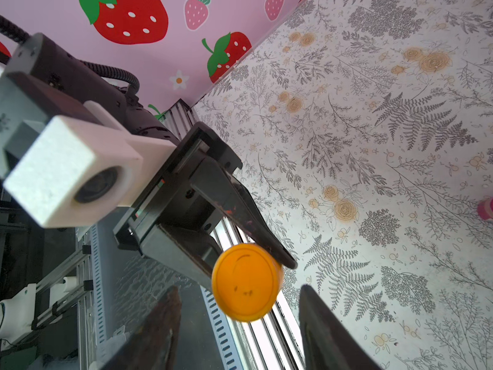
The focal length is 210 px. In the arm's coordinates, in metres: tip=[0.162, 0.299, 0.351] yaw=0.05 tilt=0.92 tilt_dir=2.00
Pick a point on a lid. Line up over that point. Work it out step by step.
Lid: pixel (246, 282)
Going straight down, the gripper lands at: (242, 298)
Gap right in the picture ≈ 0.002 m
Gap up in the picture ≈ 0.007 m
Picture right, in the arm's axes = (cos(yaw), sin(yaw)) = (cos(0.05), sin(0.05)) = (0.999, 0.050)
Picture up, in the arm's axes = (-sin(yaw), cos(yaw)) = (-0.050, 0.999)
Move = gap right · picture right + gap up · picture up = 0.002 · (0.999, 0.050) + 0.007 · (-0.050, 0.999) = (0.002, 0.007) m
Target = tip + move = (0.162, 0.299) + (0.002, 0.007) = (0.164, 0.306) m
Distance to move = √(0.002² + 0.007²) = 0.007 m
Lined up before moving (within 0.02 m)? 0.007 < 0.02, so yes
